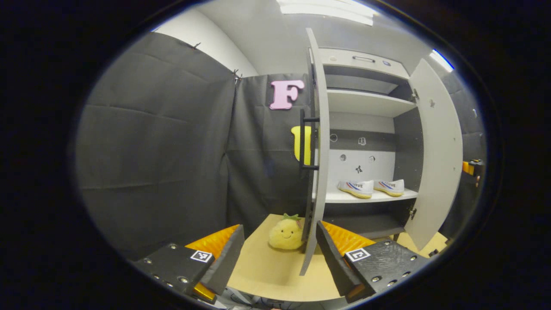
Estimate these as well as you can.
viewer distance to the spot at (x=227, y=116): 111.5 centimeters
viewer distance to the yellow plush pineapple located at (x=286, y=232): 64.5 centimeters
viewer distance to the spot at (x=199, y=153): 84.0 centimeters
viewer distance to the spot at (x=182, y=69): 58.1 centimeters
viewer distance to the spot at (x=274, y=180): 108.2 centimeters
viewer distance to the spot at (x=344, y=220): 68.7 centimeters
